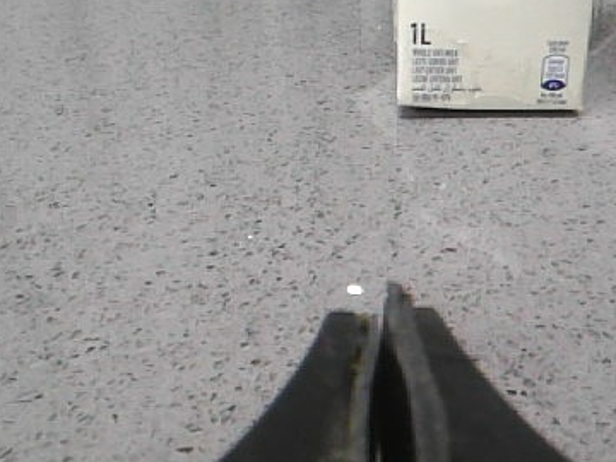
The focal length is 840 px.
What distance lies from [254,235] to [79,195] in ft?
0.232

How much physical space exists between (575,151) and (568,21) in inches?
1.93

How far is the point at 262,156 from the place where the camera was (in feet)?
1.030

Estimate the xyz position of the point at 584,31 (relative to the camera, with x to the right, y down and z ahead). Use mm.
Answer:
(103, -74, 303)

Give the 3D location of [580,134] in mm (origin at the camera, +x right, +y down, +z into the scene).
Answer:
(103, -36, 309)

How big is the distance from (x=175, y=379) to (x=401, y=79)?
15.9 centimetres

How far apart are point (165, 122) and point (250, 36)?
105mm

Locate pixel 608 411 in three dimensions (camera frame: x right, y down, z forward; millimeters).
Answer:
(69, 41, 192)

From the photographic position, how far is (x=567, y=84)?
31.6 cm

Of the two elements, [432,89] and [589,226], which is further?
[432,89]

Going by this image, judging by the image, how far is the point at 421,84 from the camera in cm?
32.3

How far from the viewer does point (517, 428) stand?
84 millimetres

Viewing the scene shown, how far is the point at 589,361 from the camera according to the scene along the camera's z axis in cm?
20.6

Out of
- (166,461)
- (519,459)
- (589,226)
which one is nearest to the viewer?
(519,459)

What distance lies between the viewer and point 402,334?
0.110 metres

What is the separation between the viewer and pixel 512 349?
0.697 feet

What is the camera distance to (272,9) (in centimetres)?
46.6

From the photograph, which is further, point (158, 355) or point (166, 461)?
point (158, 355)

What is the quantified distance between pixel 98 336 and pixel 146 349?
0.015 meters

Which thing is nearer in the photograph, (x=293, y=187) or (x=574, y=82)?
(x=293, y=187)

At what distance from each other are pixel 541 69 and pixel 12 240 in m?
0.197

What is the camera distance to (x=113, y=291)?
0.815 ft

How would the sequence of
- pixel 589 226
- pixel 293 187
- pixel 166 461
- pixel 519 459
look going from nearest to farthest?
pixel 519 459, pixel 166 461, pixel 589 226, pixel 293 187
